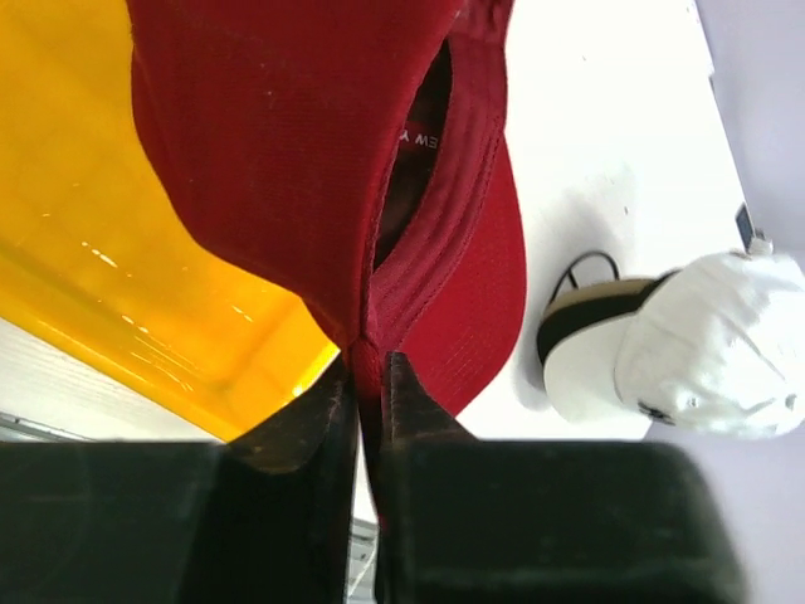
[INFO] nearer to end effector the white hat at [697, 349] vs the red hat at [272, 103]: the red hat
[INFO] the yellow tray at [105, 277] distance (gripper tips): 253 millimetres
